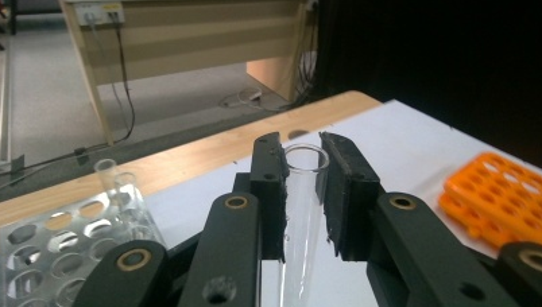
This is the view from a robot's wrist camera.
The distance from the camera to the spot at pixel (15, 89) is 1.94 meters.
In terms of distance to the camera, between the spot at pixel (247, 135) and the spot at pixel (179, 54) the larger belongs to the spot at pixel (179, 54).
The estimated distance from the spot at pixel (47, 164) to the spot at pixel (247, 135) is 1.32 meters.
